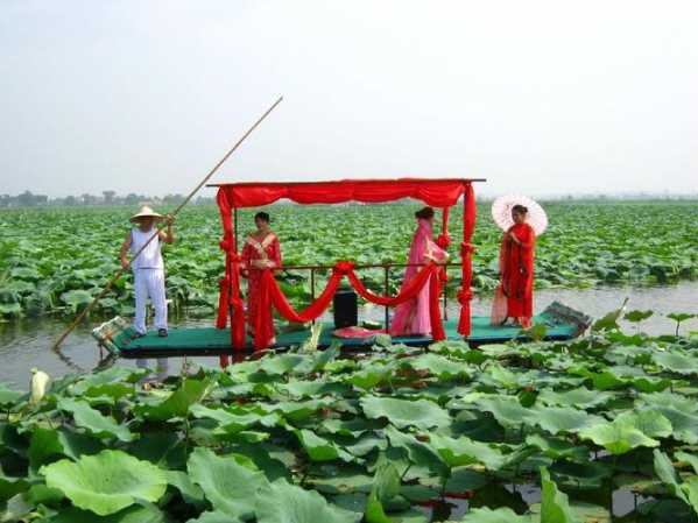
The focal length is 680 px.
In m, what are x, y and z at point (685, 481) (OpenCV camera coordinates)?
(1.61, 1.05, 3.26)

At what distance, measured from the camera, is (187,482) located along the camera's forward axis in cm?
290

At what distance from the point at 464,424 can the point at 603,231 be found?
20753mm

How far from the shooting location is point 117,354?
644 cm

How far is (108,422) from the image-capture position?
134 inches

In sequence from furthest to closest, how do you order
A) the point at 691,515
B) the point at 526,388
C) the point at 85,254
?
the point at 85,254
the point at 526,388
the point at 691,515

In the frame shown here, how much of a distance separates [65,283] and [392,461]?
27.5ft

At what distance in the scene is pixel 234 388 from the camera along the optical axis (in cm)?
432

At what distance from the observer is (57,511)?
2.66 meters

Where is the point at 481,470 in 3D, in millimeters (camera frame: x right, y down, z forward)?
(684, 1075, 3517)

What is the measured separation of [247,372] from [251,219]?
36.1 m

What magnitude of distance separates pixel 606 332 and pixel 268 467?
163 inches

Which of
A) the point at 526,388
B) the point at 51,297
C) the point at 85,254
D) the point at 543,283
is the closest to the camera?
the point at 526,388

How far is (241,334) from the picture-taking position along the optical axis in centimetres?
674

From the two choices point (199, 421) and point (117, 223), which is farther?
point (117, 223)

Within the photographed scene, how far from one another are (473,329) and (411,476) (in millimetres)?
4287

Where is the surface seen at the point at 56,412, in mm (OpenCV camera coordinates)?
(-1661, 861, 3880)

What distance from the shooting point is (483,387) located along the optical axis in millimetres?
4445

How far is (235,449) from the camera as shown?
3.35m

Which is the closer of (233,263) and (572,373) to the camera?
(572,373)

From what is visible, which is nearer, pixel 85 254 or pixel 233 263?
pixel 233 263

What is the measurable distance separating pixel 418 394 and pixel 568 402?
36.2 inches

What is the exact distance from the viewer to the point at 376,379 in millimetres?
4324
